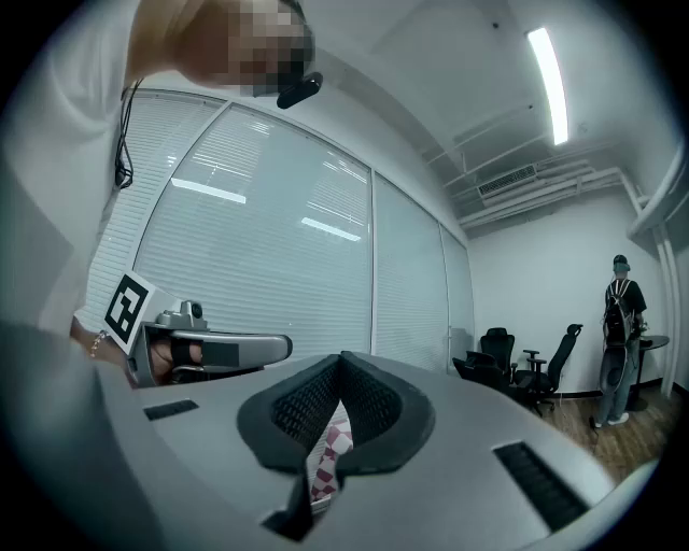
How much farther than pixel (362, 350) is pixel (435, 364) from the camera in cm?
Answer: 36.8
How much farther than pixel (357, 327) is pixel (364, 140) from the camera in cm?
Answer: 38.9
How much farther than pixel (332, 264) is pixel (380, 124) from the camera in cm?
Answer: 69.5
